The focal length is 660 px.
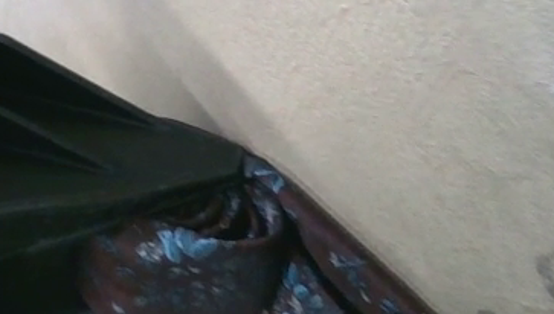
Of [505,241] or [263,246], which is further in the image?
[263,246]

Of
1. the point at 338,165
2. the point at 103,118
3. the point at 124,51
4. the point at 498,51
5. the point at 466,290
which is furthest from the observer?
the point at 124,51

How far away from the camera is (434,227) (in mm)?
144

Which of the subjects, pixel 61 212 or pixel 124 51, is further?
pixel 124 51

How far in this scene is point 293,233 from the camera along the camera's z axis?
177mm

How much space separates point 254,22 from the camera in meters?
0.178

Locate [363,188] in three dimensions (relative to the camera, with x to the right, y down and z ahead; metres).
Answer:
(0.020, 0.008, 0.159)

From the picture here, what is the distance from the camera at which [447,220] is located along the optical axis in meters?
0.141

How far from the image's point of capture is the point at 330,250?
0.551 feet

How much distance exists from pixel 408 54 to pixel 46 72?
0.099 metres

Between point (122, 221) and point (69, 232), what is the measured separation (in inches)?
0.57

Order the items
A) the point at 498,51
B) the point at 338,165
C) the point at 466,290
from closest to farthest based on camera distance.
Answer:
the point at 498,51, the point at 466,290, the point at 338,165

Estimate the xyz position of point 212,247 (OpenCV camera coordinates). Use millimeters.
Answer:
(-16, 23, 166)

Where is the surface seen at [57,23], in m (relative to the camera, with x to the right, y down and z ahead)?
(-0.101, -0.061, 0.303)

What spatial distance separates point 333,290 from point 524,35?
0.270 feet

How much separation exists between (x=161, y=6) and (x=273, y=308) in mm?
105

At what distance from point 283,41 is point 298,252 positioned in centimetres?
5.5

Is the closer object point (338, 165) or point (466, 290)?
point (466, 290)

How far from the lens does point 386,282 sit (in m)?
0.157

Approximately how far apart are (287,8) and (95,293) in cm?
9.3

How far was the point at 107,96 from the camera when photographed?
184mm

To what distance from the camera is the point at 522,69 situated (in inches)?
4.64

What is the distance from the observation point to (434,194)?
0.142m
